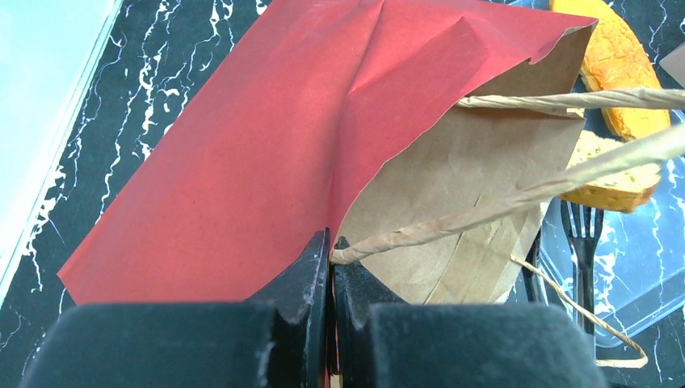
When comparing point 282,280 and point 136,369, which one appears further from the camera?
point 282,280

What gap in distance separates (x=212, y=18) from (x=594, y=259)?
521mm

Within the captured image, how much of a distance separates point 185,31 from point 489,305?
0.483m

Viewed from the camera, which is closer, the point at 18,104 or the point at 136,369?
the point at 136,369

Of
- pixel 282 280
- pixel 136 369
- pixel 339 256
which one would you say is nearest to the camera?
pixel 136 369

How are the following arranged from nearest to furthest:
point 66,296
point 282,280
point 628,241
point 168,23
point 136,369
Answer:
point 136,369
point 282,280
point 66,296
point 628,241
point 168,23

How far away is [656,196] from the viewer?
0.391 metres

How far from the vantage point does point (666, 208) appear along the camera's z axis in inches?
15.29

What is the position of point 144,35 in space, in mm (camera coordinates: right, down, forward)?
(-231, -195, 416)

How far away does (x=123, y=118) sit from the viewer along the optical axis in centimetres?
39.1

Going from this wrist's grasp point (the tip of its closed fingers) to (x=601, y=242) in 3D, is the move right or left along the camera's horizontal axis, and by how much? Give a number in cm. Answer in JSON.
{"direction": "right", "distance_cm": 29.2}

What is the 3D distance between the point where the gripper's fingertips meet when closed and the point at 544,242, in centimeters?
32.2

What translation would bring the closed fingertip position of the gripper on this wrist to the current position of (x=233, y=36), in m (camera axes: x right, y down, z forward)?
(-0.122, -0.213, 0.270)

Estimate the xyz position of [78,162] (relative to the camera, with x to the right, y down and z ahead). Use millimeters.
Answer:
(-282, -38, 377)

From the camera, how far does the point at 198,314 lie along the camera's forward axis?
35 millimetres

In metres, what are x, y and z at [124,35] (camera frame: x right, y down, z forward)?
(-0.255, -0.195, 0.415)

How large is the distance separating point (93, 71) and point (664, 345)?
69.1 cm

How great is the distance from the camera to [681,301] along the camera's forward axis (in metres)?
0.364

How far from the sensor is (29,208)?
1.198ft

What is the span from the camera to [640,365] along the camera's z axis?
34.8 cm

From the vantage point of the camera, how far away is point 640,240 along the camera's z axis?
1.243ft

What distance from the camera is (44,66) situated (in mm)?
383

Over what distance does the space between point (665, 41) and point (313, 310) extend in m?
0.604

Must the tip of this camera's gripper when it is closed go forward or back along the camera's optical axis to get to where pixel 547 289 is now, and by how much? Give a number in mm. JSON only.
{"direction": "forward", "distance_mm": 212}

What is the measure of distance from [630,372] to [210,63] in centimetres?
56.0

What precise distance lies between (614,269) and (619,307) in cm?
3.9

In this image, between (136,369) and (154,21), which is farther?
(154,21)
